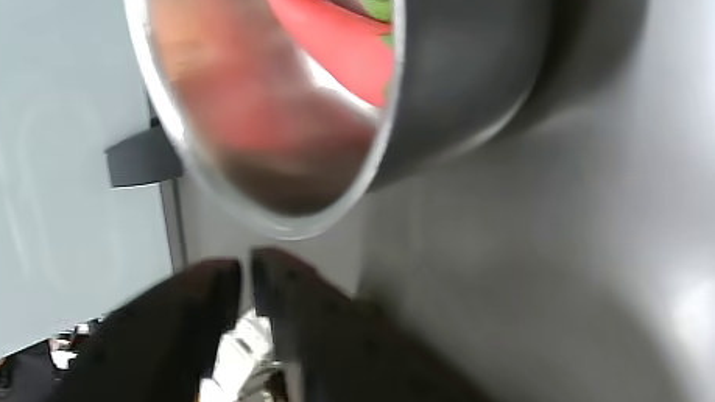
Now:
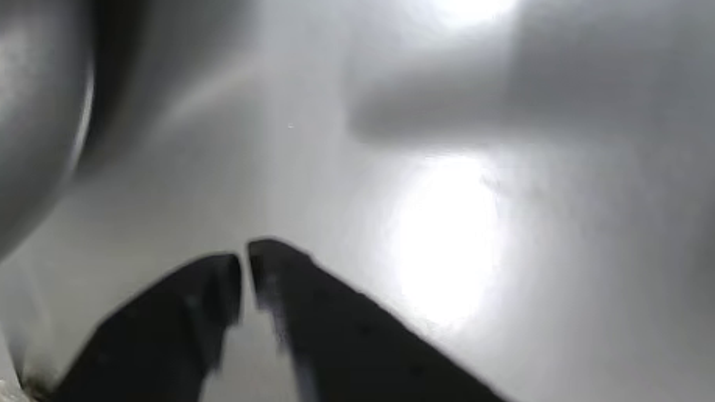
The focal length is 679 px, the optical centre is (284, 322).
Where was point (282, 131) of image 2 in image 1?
[640, 123]
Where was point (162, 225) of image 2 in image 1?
[547, 174]
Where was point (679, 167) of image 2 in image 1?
out of view
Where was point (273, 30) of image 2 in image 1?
[645, 63]
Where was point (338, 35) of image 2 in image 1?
[679, 72]
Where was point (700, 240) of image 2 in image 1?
out of view
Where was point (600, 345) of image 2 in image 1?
out of view
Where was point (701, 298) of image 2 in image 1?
out of view
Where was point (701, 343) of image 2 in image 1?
out of view
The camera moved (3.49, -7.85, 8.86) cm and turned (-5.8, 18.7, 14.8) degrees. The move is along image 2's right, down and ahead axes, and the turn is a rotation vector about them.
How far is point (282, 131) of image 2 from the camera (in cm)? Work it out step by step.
In image 1: (640, 123)
Lens distortion: too large to triangulate
Estimated depth: about 14.5 cm
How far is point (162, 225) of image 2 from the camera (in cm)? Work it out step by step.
In image 1: (547, 174)
Lens distortion: too large to triangulate
Estimated depth: about 18.8 cm
